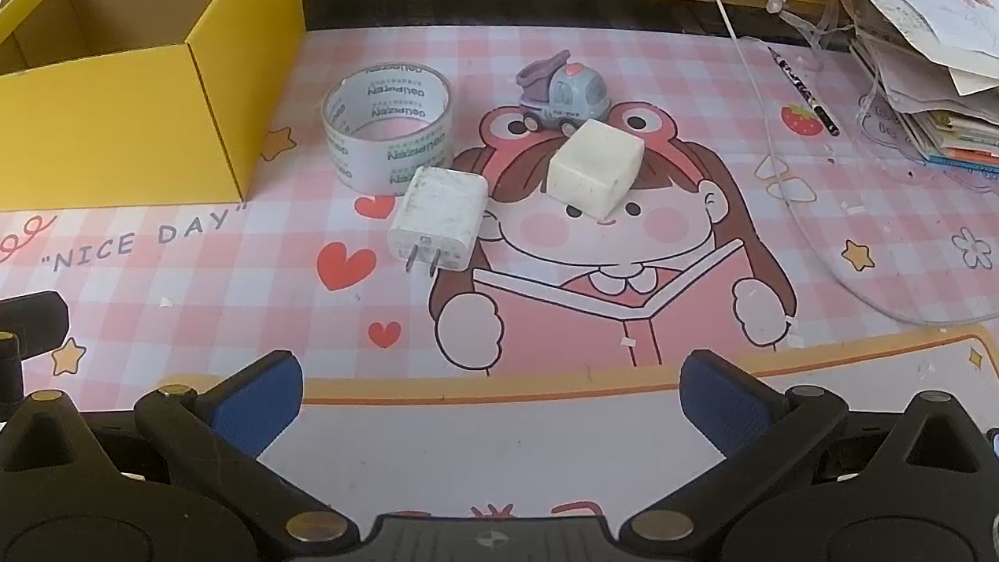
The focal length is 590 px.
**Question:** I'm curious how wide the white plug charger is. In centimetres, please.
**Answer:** 4.7 cm

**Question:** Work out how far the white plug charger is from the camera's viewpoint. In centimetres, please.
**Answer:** 31.3 cm

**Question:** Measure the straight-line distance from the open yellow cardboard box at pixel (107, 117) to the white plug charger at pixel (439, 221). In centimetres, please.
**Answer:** 21.0 cm

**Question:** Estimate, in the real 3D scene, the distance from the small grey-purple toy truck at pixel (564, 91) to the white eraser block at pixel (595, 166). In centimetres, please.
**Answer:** 6.1 cm

